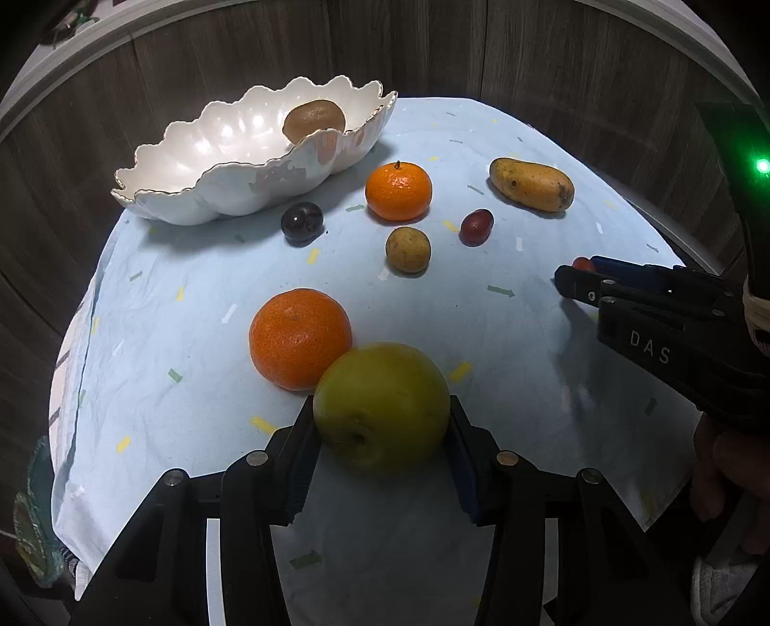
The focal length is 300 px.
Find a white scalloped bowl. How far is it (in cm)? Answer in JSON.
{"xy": [241, 150], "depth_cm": 28.3}
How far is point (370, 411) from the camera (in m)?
0.08
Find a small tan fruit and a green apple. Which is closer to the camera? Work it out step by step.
Small tan fruit: at (535, 185), depth ~ 18.1 cm
Green apple: at (380, 403), depth ~ 8.3 cm
Depths: 8.3 < 18.1
Closer: green apple
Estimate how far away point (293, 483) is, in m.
0.07
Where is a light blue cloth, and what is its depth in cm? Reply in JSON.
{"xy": [169, 379], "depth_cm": 13.4}
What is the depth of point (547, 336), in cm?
14.2
